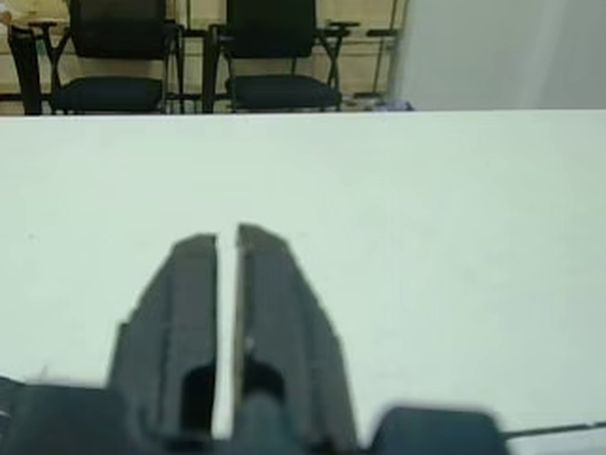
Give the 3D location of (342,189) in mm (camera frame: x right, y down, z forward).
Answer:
(30, -29, 450)

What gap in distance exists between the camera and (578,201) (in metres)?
0.46

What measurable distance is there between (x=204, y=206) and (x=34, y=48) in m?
2.01

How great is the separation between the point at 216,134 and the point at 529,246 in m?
0.31

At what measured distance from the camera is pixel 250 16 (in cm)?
239.9

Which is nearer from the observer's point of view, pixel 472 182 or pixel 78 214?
pixel 78 214

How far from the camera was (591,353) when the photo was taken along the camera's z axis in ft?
0.92

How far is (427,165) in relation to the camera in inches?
20.08

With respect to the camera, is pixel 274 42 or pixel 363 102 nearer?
pixel 274 42

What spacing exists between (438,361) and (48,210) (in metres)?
0.28

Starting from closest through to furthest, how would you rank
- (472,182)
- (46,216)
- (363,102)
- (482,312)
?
(482,312)
(46,216)
(472,182)
(363,102)

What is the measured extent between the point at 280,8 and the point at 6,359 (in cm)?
239.5

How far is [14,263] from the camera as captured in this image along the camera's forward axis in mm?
312

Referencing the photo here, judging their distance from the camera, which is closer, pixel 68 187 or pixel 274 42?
pixel 68 187

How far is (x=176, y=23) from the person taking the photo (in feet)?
7.94

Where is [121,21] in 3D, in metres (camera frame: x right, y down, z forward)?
(-0.745, -0.844, 2.318)

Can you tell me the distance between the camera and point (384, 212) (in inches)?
16.36

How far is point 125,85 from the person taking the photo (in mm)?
2301

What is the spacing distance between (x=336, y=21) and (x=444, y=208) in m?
2.48

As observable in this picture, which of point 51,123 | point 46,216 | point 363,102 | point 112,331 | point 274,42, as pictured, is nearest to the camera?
point 112,331

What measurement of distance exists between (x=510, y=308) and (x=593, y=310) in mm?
44

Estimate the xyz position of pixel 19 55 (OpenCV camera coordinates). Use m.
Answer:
(-1.054, -0.645, 2.040)

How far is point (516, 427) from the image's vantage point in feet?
0.76
